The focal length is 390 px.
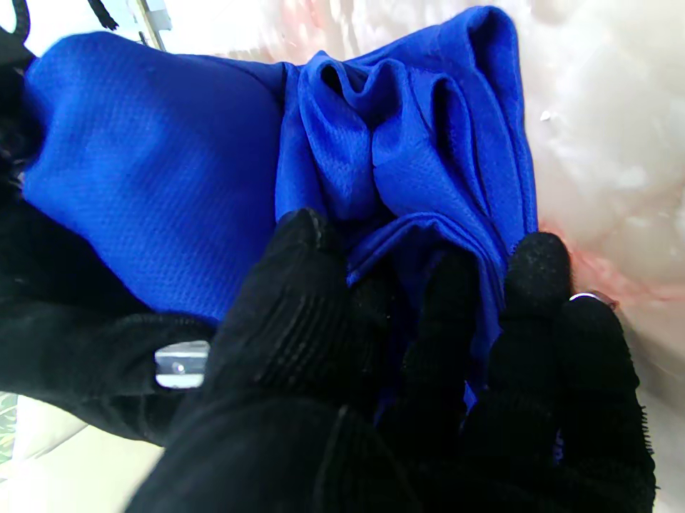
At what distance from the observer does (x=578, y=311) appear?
0.101 metres

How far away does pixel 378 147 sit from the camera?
133 mm

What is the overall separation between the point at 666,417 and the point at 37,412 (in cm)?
66.9

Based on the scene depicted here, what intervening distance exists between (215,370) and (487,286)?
97 mm

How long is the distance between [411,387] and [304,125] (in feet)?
0.313

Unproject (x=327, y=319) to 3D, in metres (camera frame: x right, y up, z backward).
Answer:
(-0.002, -0.011, -0.068)

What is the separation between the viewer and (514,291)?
0.109m

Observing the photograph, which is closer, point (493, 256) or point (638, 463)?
point (638, 463)

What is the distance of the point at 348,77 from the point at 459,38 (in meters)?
0.040

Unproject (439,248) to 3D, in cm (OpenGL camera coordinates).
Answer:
(3.5, 0.3, -13.7)

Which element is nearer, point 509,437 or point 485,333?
point 509,437

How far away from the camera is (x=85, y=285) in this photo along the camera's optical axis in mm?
148

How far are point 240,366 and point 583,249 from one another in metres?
0.100

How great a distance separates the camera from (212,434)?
0.053 meters

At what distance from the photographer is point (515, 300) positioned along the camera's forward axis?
10.8 centimetres

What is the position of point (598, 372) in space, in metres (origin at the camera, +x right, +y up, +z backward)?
(0.066, -0.030, -0.094)

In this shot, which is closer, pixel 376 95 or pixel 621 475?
pixel 621 475

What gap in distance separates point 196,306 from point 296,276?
0.071m

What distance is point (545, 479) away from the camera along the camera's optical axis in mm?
84

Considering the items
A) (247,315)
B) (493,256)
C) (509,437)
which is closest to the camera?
(247,315)

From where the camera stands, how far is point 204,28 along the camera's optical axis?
1.374 ft

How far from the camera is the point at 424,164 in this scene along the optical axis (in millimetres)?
123

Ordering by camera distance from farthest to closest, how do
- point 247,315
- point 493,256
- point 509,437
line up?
point 493,256 > point 509,437 > point 247,315
